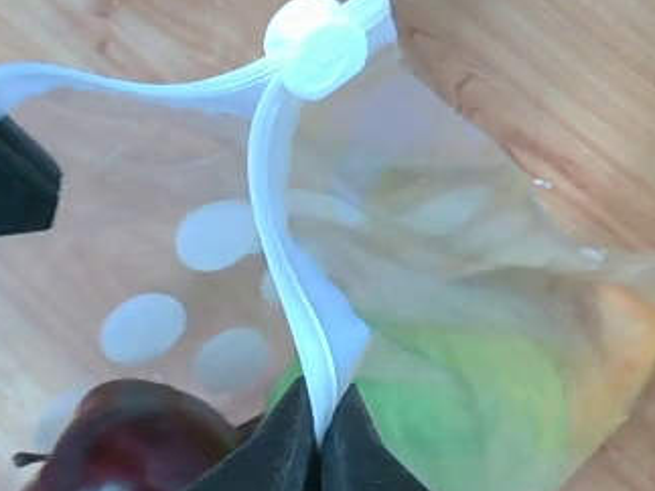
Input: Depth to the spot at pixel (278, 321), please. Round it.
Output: 42 cm.
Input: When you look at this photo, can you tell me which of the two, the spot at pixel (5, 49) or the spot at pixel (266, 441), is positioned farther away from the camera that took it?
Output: The spot at pixel (5, 49).
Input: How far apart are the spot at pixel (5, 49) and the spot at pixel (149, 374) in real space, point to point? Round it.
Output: 20 cm.
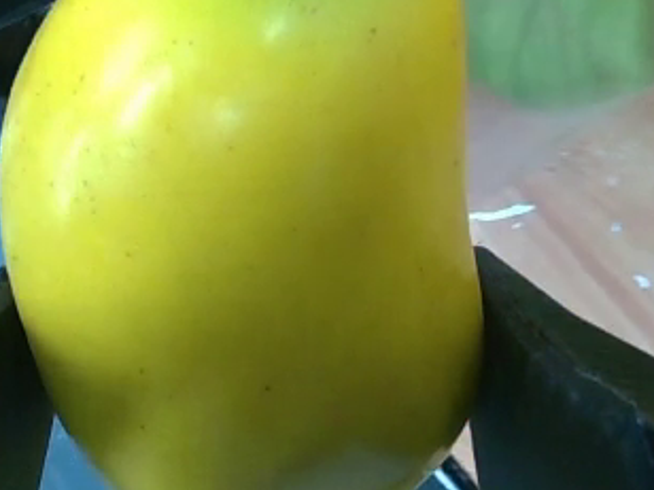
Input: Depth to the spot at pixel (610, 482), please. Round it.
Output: 8 cm.
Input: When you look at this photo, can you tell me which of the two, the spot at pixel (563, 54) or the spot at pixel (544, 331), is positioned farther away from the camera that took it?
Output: The spot at pixel (563, 54).
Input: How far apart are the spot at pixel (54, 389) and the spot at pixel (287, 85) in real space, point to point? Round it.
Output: 6 cm.
